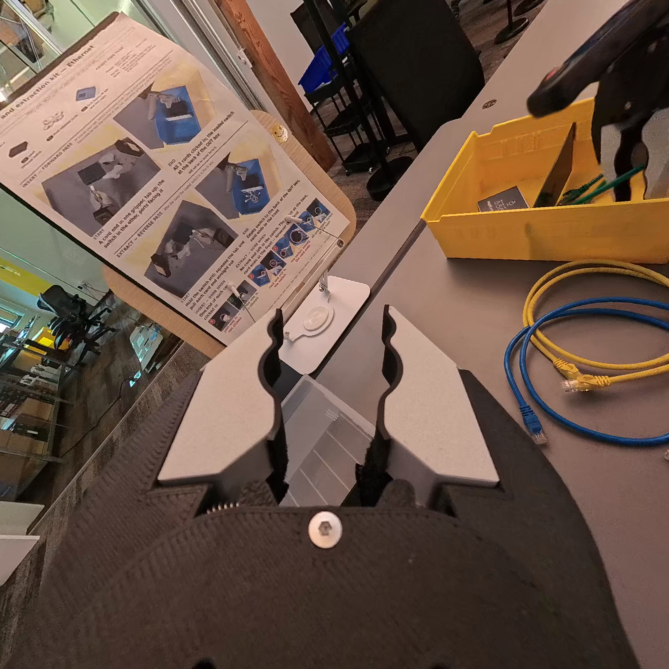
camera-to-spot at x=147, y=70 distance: 36.8 cm.
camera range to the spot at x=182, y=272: 38.6 cm.
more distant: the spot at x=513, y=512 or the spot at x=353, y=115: The spot at x=353, y=115.
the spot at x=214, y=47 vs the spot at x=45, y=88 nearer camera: The spot at x=45, y=88.
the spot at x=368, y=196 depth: 223.7 cm.
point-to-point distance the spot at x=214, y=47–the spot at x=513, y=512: 521.5 cm.
